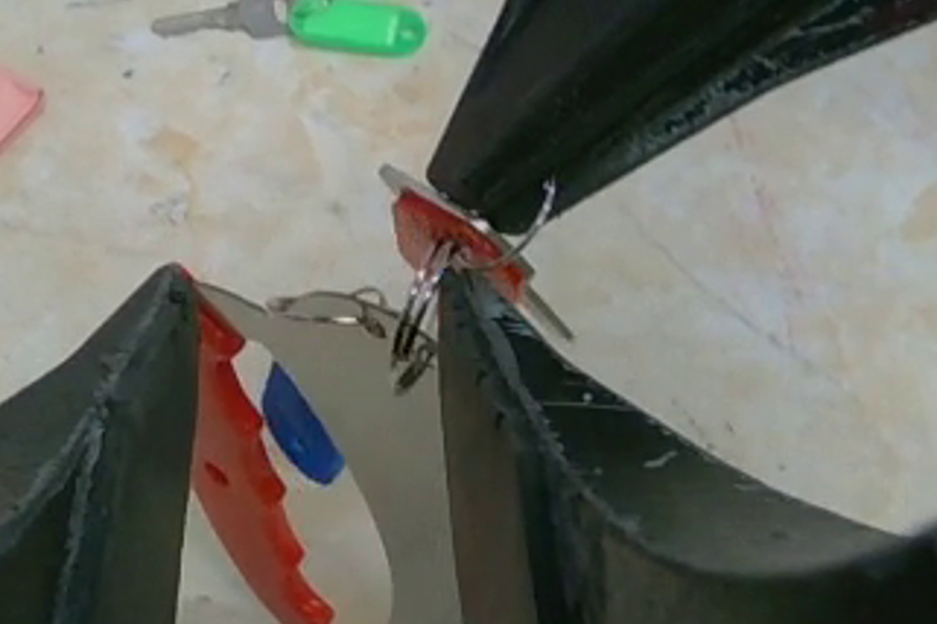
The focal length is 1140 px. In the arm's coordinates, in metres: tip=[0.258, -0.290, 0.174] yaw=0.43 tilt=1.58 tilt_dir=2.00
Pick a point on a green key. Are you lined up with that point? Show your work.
Green key: pixel (328, 21)
Where the gripper would land if lowered straight down: (353, 450)
Gap right in the image: about -0.017 m
Gap up in the image: about 0.213 m
Image right, in the arm's axes = (cos(yaw), sin(yaw)) = (cos(0.43), sin(0.43)) = (0.909, 0.417)
Image up, in the arm's axes = (-sin(yaw), cos(yaw)) = (-0.417, 0.909)
Move = gap right * image right + gap up * image up = -0.017 * (0.909, 0.417) + 0.213 * (-0.417, 0.909) = (-0.104, 0.187) m
Target = tip + move = (0.258, -0.290) + (-0.104, 0.187) = (0.154, -0.103) m
Distance to move = sqrt((-0.104)^2 + 0.187^2) = 0.214 m
Lined up (within 0.02 m)? 0.214 >= 0.02, so no
